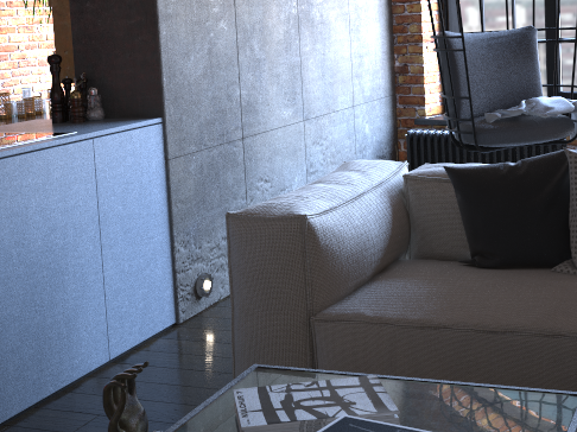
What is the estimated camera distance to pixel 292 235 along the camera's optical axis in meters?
2.99

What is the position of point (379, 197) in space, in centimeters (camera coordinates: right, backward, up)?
(30, -348, 6)

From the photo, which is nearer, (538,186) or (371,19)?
(538,186)

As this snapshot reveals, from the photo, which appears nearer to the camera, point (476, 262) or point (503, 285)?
point (503, 285)

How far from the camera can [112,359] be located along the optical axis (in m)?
3.86

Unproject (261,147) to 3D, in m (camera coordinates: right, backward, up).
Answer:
(-0.13, -4.94, 0.32)

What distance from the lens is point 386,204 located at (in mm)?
3487

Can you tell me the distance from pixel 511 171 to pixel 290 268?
0.81m

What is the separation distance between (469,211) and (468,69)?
159cm

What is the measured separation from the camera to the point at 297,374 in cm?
240

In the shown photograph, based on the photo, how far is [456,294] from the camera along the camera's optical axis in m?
3.04

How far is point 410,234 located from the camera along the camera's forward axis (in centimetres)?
363

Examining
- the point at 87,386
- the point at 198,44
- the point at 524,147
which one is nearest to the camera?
the point at 87,386

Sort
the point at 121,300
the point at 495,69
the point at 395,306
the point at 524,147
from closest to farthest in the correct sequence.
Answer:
1. the point at 395,306
2. the point at 121,300
3. the point at 495,69
4. the point at 524,147

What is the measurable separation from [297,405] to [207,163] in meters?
2.43

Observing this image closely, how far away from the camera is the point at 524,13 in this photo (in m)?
42.8

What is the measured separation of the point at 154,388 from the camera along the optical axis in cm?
357

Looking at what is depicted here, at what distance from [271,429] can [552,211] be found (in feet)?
5.01

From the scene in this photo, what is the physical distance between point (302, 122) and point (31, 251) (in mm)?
2247

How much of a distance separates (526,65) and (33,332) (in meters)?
2.63

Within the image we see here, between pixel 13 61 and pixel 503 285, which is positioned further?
pixel 13 61

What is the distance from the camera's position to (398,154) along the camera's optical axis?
6.87 meters

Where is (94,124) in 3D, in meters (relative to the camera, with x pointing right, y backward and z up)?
(-0.74, -4.01, 0.35)
